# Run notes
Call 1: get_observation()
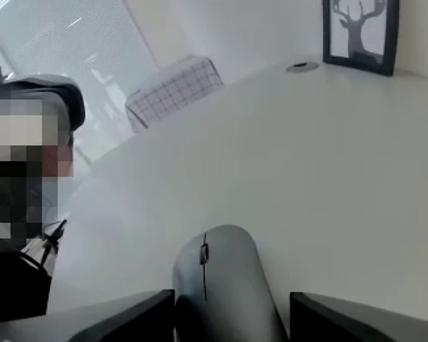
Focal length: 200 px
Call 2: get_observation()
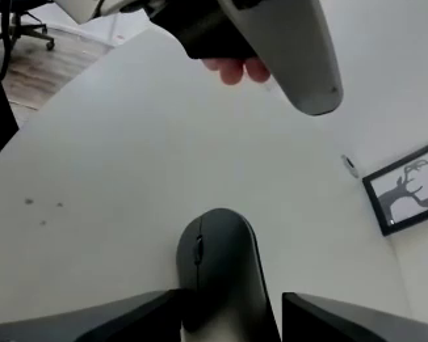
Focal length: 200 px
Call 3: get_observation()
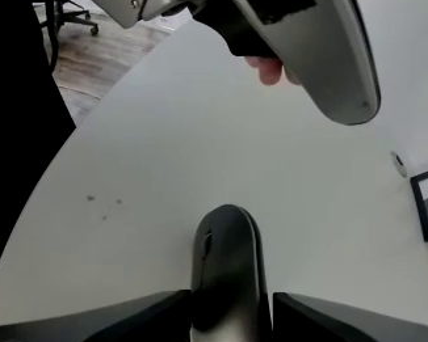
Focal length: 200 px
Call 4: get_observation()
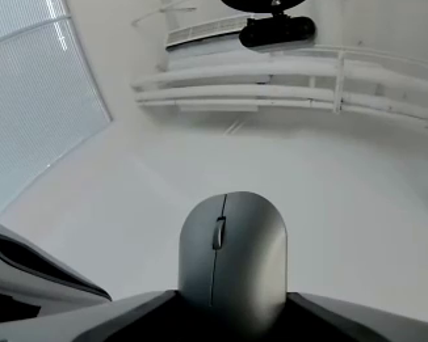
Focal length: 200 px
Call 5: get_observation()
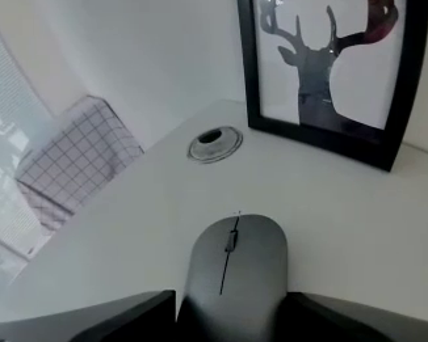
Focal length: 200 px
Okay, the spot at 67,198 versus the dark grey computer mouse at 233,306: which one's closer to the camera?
The dark grey computer mouse at 233,306 is closest.
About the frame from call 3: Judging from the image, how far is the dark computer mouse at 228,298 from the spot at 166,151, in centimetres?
roughly 13.0 cm
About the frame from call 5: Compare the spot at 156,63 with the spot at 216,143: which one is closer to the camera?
The spot at 216,143 is nearer the lens.
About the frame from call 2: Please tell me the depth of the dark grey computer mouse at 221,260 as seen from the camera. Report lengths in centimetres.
Its depth is about 8.8 cm.
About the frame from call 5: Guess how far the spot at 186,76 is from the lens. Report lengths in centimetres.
Close to 35.7 cm.
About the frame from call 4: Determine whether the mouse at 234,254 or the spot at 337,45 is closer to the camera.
That's the mouse at 234,254.
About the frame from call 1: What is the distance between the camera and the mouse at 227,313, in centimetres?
Roughly 7.4 cm from the viewpoint.
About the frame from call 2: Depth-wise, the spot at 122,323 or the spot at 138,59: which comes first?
It looks like the spot at 122,323 is nearer.
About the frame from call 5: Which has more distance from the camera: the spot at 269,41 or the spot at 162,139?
The spot at 162,139 is more distant.
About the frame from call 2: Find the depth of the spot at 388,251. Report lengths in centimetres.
Roughly 30.4 cm.
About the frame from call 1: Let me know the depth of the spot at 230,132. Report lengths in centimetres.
It's roughly 27.5 cm from the lens.
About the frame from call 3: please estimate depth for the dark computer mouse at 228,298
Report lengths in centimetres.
Estimated at 7.8 cm.
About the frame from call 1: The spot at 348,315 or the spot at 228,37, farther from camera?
The spot at 228,37 is further away.
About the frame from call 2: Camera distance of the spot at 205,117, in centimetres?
24.6 cm, roughly.
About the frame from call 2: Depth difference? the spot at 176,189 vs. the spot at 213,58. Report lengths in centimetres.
The spot at 176,189 is 4.1 cm farther back.
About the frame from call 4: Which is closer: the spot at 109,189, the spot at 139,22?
The spot at 109,189 is in front.
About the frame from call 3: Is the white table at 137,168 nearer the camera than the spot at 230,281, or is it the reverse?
Pretty sure it's the spot at 230,281.
